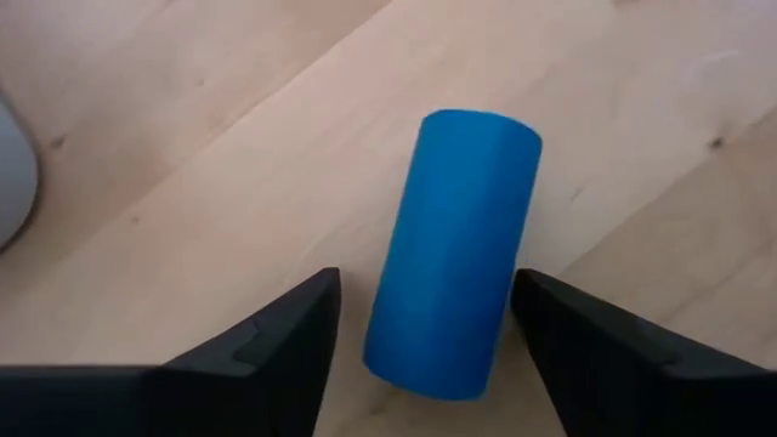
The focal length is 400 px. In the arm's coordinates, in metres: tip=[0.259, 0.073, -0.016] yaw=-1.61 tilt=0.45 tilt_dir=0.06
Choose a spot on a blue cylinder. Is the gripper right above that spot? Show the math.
Blue cylinder: pixel (453, 249)
Going straight down, the gripper lands at: (428, 291)
Gap right in the picture ≈ 0.005 m
Gap up in the picture ≈ 0.011 m
Picture right, in the arm's axes = (cos(yaw), sin(yaw)) = (cos(-1.61), sin(-1.61)) = (-0.039, -0.999)
Picture up, in the arm's axes = (-sin(yaw), cos(yaw)) = (0.999, -0.039)
Move = gap right × picture right + gap up × picture up = 0.005 × (-0.039, -0.999) + 0.011 × (0.999, -0.039) = (0.011, -0.005) m
Goal = tip + move = (0.259, 0.073) + (0.011, -0.005) = (0.270, 0.068) m
Length of the move = √(0.011² + (-0.005)²) = 0.012 m
Lined up (within 0.02 m)? 0.012 < 0.02, so yes
